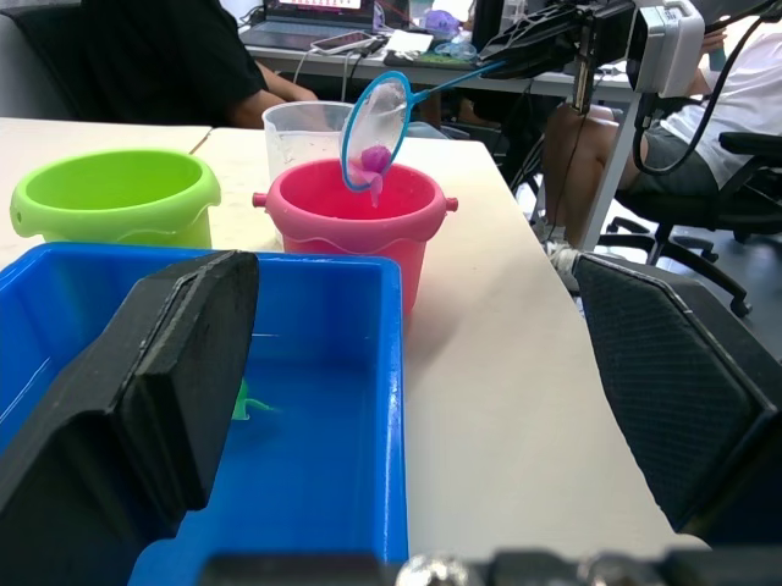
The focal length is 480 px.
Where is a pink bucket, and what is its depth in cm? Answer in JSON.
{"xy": [321, 219], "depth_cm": 27.0}
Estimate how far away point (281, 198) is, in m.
0.289
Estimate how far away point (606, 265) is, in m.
0.088
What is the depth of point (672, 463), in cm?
6.9
